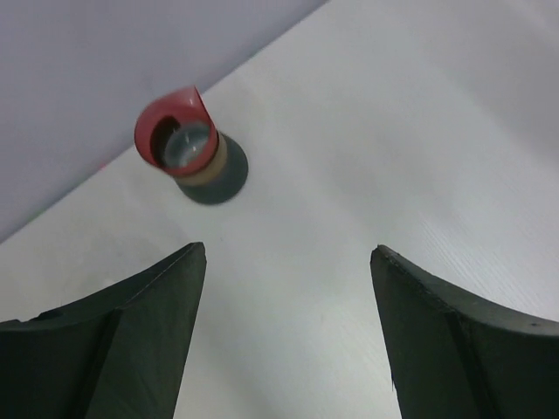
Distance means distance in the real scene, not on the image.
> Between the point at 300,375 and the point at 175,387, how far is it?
It's about 299 millimeters.
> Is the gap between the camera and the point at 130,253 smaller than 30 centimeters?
No.
